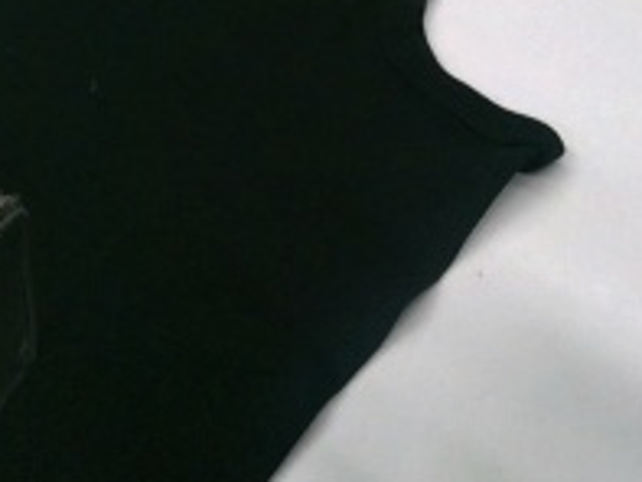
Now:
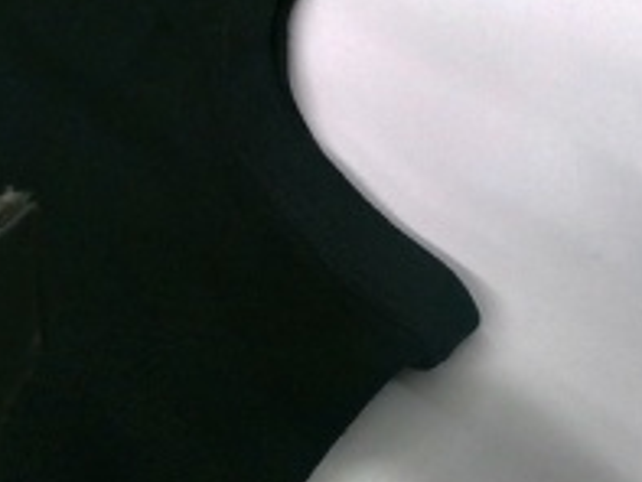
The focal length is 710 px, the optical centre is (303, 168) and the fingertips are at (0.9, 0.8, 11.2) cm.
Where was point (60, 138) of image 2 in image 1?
[283, 78]
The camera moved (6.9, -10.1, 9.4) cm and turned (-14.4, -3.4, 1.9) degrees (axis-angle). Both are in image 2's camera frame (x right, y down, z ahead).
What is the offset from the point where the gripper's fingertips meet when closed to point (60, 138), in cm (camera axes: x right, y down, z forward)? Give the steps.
Match in image 1: (283, 78)
Lens distortion: small
With the camera's turn undone = (283, 78) rotated by (14.4, 3.4, -1.9) degrees = (319, -113)
Disparity in x = 319 - 60 = 259 px
Pixels from centre = 319 - 303 = 16 px
Depth = (focal length * move right - pixels from centre * move ahead) / disparity = (710 * 6.9 - 16 * 9.4) / 259 = (4899 - 150.4) / 259 = 4748.6 / 259 = 18.3 cm
Right of the camera = (x - centre x) * depth / focal length = (60 - 303) * 18.3 / 710 = -6.3 cm
Down from the camera = (y - centre y) * depth / focal length = (138 - 168) * 18.3 / 710 = -0.8 cm
From the fingertips = (right, down, depth) - fingertips = (-6.3, -0.8, 18.3) - (0.9, 0.8, 11.2) = (-7.2, -1.6, 7.1) cm
If I closed now, would that point be between the fingertips? no
